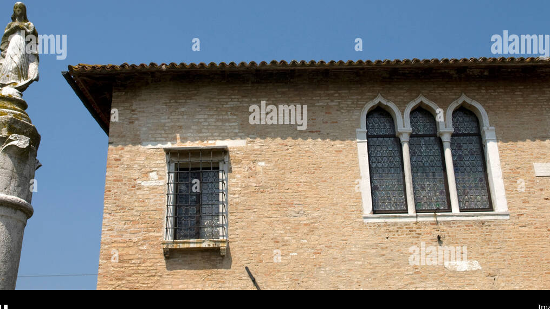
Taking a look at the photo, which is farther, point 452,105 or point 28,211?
point 452,105

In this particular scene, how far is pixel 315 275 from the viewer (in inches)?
409

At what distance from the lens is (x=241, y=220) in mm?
10811

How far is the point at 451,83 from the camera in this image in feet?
38.8

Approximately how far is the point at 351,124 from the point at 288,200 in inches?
73.8

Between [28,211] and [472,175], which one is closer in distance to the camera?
[28,211]

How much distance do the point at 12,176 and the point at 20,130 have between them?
71 centimetres

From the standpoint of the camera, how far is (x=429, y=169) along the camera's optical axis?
11.3m

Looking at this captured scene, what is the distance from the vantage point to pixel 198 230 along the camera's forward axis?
1098 centimetres

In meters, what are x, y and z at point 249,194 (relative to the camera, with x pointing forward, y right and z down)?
(11.00, -0.44, 0.70)

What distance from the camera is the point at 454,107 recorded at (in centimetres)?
1167

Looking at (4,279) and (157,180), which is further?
(157,180)

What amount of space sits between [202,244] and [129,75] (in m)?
3.60

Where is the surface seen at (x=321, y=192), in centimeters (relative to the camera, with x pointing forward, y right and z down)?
(1100, 81, 65)

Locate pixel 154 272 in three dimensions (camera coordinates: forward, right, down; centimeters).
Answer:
(1047, -198, 195)

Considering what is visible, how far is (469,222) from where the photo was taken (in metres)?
10.7

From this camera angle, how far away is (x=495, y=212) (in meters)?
10.7

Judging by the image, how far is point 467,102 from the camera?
11.7 m

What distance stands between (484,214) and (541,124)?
2.17 meters

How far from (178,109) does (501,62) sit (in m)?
5.94

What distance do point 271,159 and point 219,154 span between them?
0.94 m
